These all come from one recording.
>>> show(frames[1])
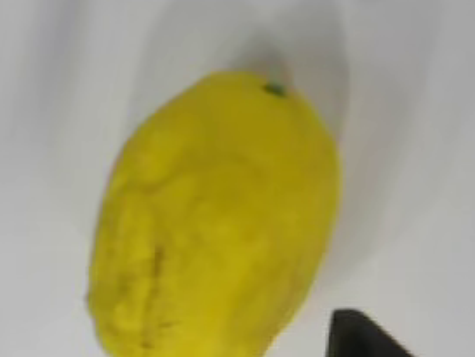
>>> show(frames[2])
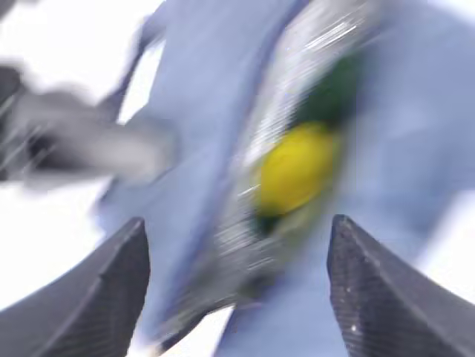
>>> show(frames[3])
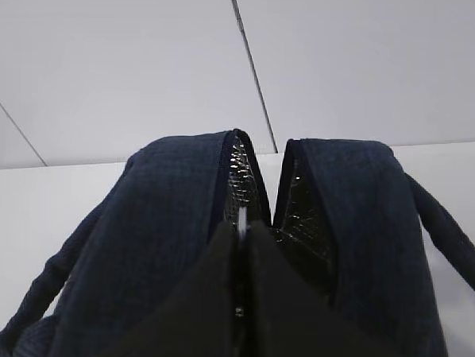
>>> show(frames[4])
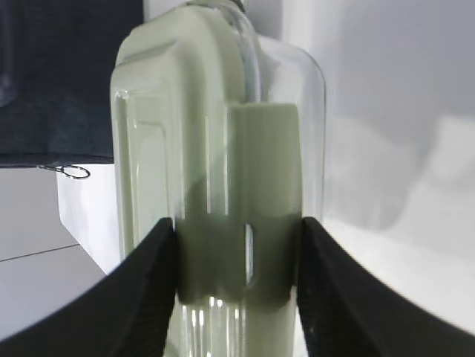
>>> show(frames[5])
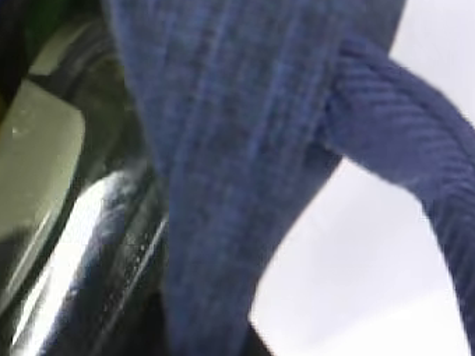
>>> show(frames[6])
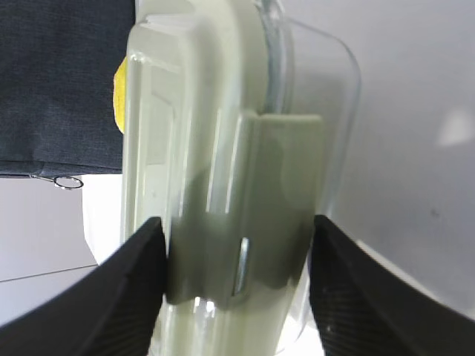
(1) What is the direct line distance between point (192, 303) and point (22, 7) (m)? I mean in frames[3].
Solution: 0.487 metres
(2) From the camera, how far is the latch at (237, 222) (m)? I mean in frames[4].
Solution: 0.099 metres
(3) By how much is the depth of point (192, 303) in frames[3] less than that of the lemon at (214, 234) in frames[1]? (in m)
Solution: 0.086 metres
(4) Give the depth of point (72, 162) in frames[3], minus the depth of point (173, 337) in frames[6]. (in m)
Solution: 0.523 metres
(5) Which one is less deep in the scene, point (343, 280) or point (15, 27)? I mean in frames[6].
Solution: Point (343, 280)
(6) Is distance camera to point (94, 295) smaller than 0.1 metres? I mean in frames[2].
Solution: Yes
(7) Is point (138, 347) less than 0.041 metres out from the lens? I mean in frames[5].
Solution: No
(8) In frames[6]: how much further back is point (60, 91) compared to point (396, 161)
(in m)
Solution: 0.214 metres
